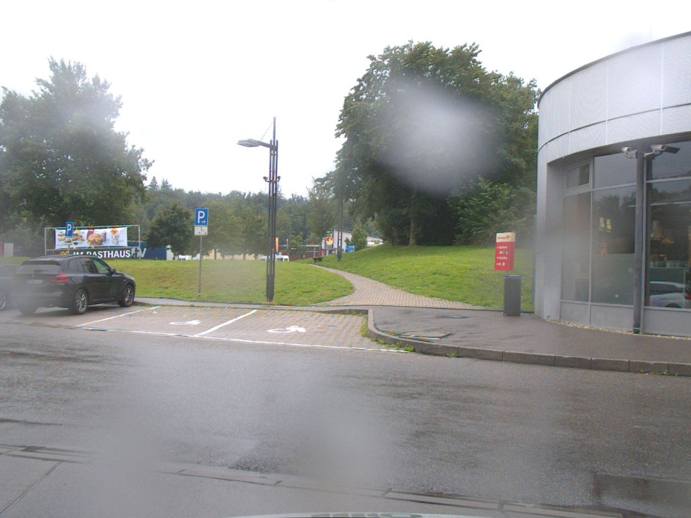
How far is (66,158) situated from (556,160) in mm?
52120

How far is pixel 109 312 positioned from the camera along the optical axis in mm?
20924

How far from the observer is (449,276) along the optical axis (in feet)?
93.9

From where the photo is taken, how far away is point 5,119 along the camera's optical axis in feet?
173

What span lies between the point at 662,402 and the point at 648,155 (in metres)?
7.53

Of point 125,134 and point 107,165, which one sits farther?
point 125,134

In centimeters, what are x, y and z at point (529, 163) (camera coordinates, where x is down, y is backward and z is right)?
(-568, -4367, 1145)

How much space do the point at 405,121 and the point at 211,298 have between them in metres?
20.6

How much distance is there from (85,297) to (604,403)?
53.1ft

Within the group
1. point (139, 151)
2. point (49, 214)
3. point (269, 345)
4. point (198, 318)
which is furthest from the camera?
point (49, 214)

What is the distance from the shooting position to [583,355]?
10.4 metres

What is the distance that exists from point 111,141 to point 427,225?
77.2 ft

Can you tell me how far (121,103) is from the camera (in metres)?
54.6

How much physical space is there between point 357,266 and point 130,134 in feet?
106

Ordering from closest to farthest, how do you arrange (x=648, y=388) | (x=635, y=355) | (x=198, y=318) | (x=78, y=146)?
1. (x=648, y=388)
2. (x=635, y=355)
3. (x=198, y=318)
4. (x=78, y=146)

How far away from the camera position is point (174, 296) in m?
25.5

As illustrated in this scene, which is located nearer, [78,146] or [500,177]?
[500,177]

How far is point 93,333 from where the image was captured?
15.0 metres

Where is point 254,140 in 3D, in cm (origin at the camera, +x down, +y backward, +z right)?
(-355, -2176, -287)

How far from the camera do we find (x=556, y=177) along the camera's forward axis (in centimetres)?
1708

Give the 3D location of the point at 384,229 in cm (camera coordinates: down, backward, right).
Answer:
(-214, -5379, 297)

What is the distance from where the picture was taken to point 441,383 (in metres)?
8.80
